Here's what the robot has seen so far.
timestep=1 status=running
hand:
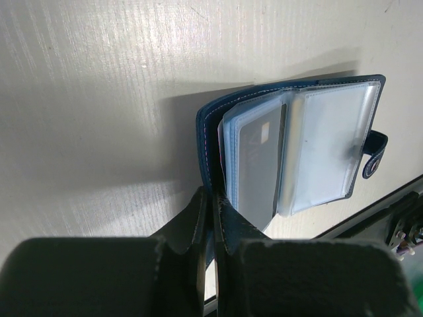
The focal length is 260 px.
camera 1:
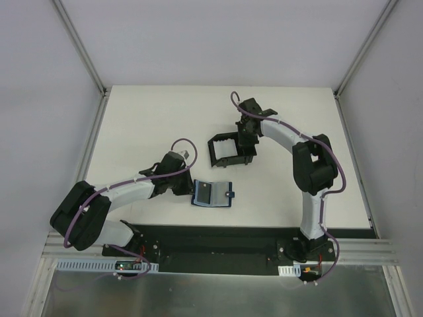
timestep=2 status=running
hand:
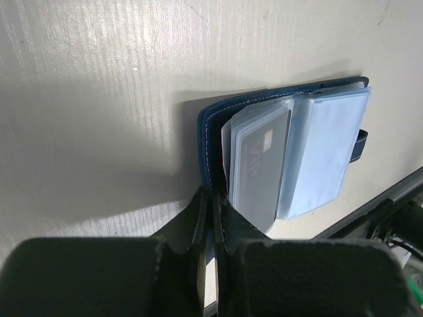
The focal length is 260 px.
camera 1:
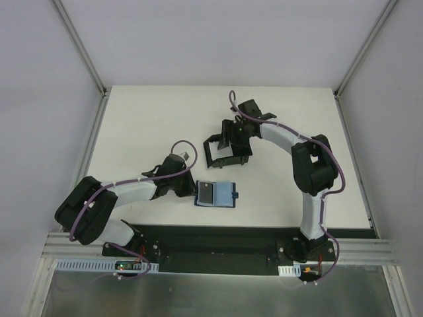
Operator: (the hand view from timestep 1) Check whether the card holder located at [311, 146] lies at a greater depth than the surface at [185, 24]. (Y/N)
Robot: Y
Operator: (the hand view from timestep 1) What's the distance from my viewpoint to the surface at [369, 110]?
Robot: 17.3cm or so.
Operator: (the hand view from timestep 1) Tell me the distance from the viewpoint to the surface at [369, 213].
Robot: 32.7cm, roughly.
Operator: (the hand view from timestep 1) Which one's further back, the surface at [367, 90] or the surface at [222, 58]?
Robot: The surface at [367, 90], I'd say.
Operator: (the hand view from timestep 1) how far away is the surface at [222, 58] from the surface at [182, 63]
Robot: Close to 2.1cm.
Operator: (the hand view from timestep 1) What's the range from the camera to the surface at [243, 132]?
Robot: The depth is 12.6cm.
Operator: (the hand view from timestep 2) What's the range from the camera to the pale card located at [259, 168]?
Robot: Its depth is about 14.4cm.
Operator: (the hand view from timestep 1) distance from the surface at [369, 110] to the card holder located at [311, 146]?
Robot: They're about 4.9cm apart.
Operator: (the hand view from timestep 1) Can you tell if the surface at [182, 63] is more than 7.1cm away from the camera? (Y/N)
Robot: Y
